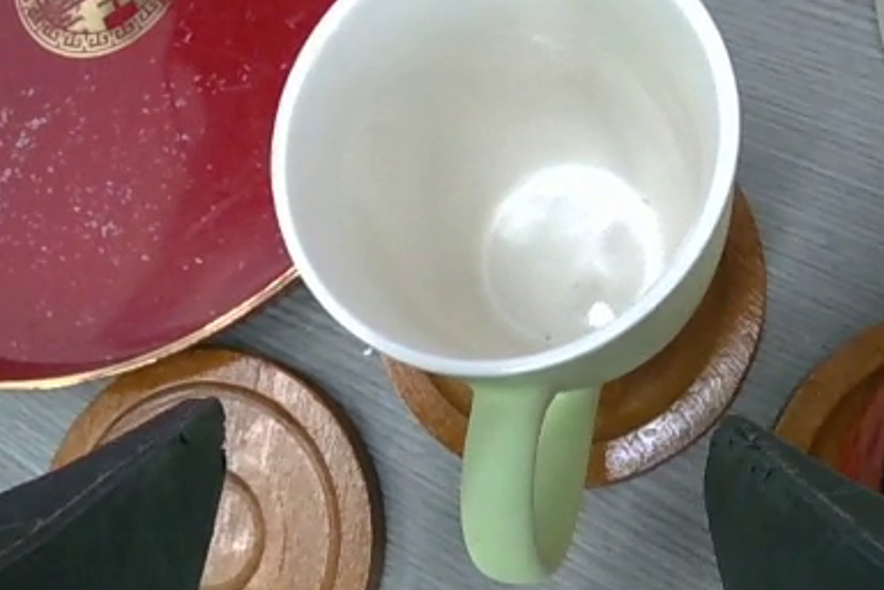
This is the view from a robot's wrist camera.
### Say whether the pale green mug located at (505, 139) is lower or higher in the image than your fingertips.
higher

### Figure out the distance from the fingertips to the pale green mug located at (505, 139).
9.4 cm

